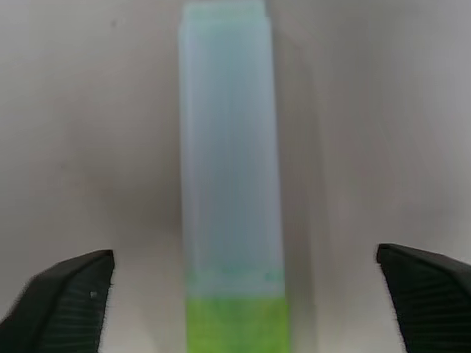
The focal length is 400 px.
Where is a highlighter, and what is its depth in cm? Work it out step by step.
Position in the image: (233, 226)
Endpoints: (182, 221), (280, 218)
Span in the image = sqrt((280 - 182)^2 + (221 - 218)^2) = 98 px
Real span ≈ 2.3 cm
Distance from the camera = focal length * real span / span in the image = 400 * 2.3 / 98 = 9.4 cm
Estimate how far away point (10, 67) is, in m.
0.113
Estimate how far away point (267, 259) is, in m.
0.090
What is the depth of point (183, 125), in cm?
9.8
